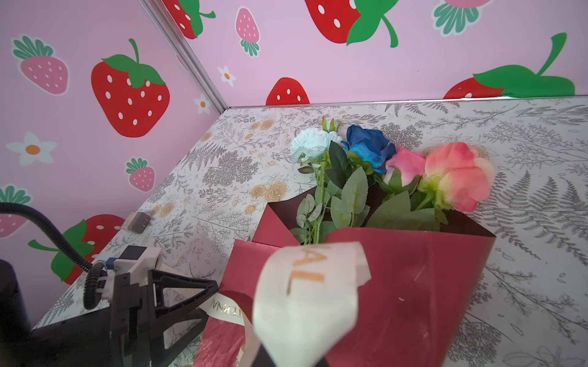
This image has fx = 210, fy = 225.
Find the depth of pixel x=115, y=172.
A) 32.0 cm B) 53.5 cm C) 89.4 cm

B

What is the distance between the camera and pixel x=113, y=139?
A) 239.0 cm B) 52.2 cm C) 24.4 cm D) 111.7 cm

B

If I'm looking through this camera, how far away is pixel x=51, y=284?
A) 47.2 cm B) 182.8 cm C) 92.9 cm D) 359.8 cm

A

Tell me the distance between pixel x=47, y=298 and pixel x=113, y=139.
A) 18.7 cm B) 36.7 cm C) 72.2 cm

B

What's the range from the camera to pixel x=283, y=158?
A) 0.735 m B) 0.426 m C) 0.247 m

B

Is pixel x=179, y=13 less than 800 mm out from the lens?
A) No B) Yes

B

